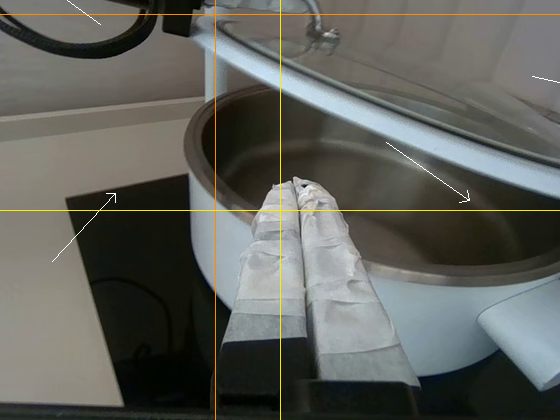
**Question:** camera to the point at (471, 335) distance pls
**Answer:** Its depth is about 9.5 inches.

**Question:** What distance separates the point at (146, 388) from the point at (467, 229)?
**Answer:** About 13.0 inches.

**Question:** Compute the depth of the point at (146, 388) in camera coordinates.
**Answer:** The depth is 9.4 inches.

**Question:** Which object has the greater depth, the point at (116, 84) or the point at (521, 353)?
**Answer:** The point at (116, 84) is the more distant one.

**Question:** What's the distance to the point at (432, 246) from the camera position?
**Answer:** Roughly 15.7 inches from the viewpoint.

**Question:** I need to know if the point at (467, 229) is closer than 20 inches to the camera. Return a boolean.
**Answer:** True

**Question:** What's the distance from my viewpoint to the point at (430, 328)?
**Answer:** Depth: 9.1 inches.

